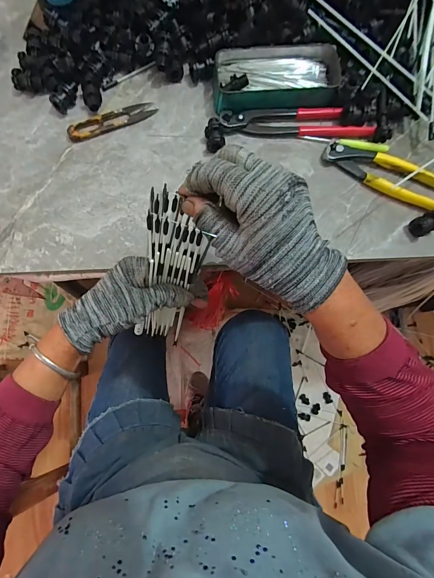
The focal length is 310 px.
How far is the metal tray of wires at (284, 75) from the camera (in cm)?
39.3
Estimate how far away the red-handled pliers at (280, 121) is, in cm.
39.2
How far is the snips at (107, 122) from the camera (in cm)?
39.6
